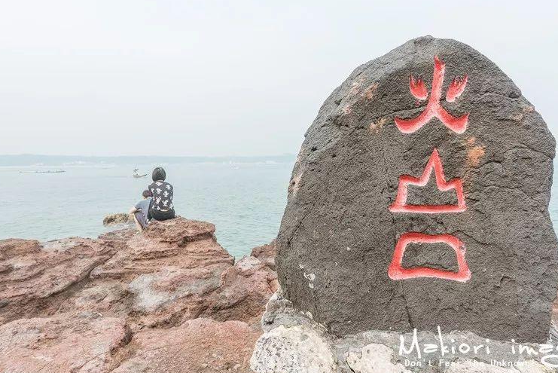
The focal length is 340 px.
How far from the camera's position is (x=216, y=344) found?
4063 mm

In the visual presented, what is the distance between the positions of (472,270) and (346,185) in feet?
3.90

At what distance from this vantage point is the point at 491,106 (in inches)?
106

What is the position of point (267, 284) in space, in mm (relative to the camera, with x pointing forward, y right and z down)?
(6090, -220, 1751)

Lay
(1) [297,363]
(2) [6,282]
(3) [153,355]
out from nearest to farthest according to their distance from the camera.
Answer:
(1) [297,363], (3) [153,355], (2) [6,282]

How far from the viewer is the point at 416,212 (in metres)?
2.78

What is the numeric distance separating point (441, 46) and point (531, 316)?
2198 millimetres

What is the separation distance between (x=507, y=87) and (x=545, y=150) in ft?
1.83

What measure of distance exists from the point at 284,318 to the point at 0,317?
511cm

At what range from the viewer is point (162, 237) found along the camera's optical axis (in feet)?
23.8

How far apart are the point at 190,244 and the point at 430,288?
560 centimetres

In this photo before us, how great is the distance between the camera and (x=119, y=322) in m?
4.29

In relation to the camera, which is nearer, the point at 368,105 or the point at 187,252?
the point at 368,105

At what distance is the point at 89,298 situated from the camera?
568cm

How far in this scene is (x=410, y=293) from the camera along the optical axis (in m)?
2.83

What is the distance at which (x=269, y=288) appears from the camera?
19.7ft

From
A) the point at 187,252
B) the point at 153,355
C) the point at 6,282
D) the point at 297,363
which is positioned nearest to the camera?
the point at 297,363

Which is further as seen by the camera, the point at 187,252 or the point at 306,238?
the point at 187,252

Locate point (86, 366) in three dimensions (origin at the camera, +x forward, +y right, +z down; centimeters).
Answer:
(345, -203, 189)

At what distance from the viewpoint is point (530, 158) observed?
2.73m

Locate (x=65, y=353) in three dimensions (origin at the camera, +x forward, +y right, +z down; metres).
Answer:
(3.61, -2.37, 1.85)

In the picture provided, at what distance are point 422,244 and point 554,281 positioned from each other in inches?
40.5
